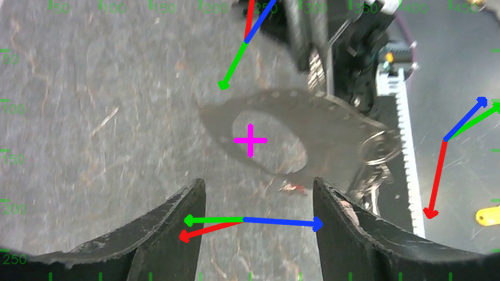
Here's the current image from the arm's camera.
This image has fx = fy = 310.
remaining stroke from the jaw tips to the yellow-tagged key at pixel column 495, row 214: 11.9 cm.
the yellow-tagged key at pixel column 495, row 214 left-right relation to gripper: Right.
